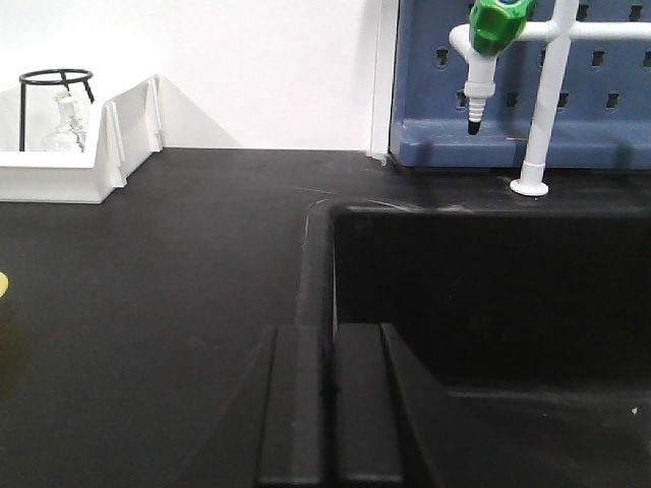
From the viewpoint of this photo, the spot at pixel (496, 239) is 0.578 meters away.
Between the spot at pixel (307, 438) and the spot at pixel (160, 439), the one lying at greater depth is the spot at pixel (160, 439).
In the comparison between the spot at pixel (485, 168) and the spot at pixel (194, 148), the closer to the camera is the spot at pixel (485, 168).
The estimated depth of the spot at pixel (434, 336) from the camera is 0.636 meters.
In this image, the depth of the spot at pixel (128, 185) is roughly 0.639 meters.
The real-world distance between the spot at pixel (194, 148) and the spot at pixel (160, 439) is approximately 0.544 meters.
